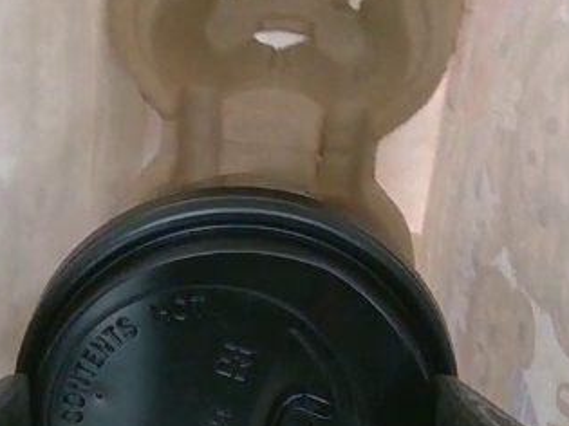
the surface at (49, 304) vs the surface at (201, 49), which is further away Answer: the surface at (201, 49)
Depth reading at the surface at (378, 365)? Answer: 13.6cm
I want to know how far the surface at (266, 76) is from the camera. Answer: 20.0cm
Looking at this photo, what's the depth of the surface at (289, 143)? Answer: 20.1cm
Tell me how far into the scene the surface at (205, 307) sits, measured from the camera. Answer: 13.4cm
